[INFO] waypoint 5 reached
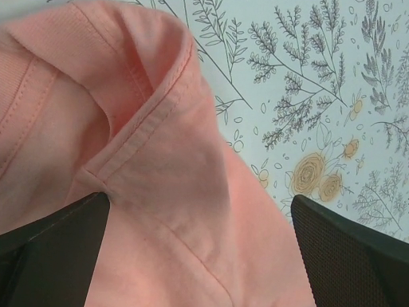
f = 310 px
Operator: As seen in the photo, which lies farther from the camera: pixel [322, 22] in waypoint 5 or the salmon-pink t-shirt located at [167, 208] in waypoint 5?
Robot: pixel [322, 22] in waypoint 5
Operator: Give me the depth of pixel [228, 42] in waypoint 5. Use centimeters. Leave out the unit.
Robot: 17.1
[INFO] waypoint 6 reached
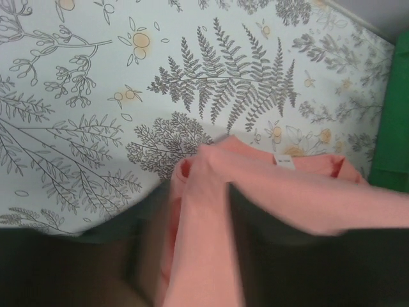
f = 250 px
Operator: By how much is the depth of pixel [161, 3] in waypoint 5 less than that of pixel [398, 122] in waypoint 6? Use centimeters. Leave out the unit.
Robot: 15.9
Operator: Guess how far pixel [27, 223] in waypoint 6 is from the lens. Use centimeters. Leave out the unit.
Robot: 17.3
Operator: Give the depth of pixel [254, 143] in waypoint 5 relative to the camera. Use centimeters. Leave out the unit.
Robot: 20.8
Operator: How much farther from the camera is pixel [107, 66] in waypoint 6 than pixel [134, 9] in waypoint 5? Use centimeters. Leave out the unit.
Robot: 6.0
